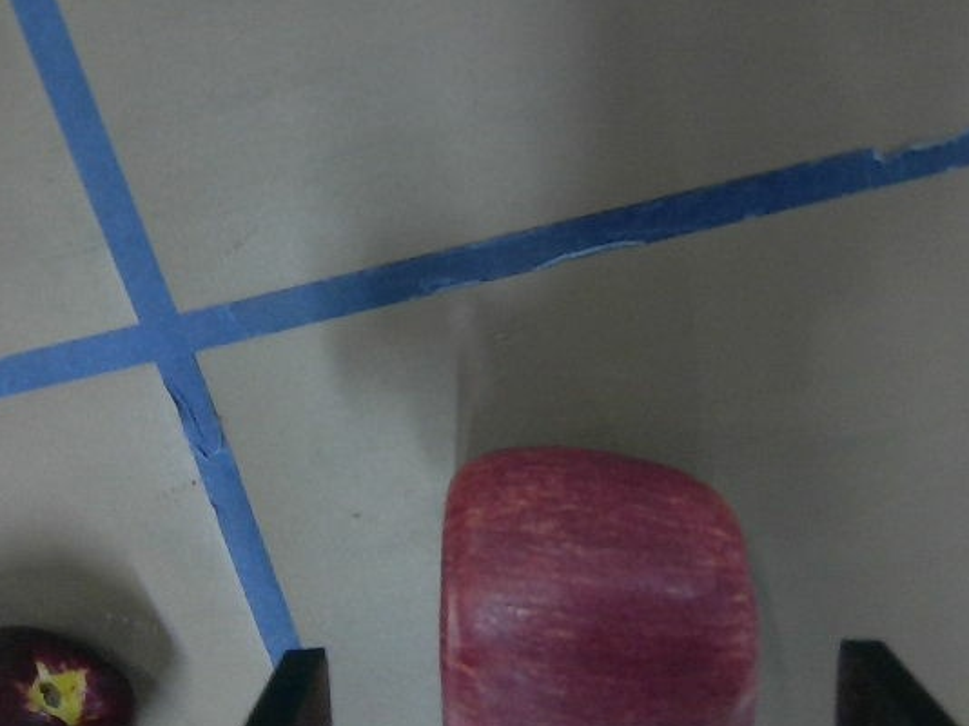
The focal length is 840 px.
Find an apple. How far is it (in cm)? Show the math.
Position in the image: (599, 614)
Edges: (441, 620), (755, 620)
Size in the image = 755 - 441 = 314 px
Physical size ≈ 6.2 cm
Distance from the camera = focal length * physical size / size in the image = 840 * 6.2 / 314 = 16.6 cm
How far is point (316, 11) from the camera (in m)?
0.186
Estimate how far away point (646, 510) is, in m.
0.173
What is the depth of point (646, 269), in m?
0.203
